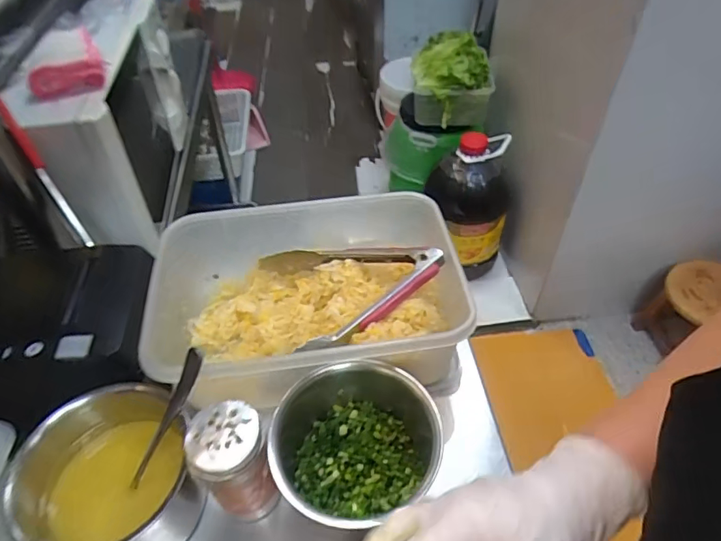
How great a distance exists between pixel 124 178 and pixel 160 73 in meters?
0.324

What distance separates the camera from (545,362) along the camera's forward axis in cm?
158.7

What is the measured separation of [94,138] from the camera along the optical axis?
0.599 meters

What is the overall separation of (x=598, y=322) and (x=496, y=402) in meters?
0.409

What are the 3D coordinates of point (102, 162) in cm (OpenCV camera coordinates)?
(-32.4, -13.5, 62.4)

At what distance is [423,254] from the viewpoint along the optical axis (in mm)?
522

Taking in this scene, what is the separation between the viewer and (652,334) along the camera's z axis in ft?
5.122

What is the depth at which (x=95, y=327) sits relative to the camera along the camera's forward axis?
456 millimetres

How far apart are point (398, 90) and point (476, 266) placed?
2.172 feet

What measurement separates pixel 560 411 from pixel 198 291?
1.334 meters

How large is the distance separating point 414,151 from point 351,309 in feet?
3.902

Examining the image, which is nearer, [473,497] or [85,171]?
[473,497]

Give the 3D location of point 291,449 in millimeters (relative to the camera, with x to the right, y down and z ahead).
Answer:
(-66, 169, 471)

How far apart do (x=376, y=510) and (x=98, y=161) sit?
0.521 meters

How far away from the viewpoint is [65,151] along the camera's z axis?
0.603 m

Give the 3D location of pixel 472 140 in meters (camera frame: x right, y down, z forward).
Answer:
(0.325, -0.376, 1.435)

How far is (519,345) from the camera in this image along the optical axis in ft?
5.226

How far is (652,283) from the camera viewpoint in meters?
1.515

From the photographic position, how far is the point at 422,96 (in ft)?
4.807

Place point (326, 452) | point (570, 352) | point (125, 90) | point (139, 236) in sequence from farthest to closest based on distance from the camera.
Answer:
1. point (570, 352)
2. point (125, 90)
3. point (139, 236)
4. point (326, 452)

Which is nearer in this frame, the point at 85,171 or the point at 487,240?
the point at 85,171

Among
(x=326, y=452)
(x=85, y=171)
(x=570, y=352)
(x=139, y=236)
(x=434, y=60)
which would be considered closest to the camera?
(x=326, y=452)

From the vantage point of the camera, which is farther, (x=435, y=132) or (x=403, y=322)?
(x=435, y=132)
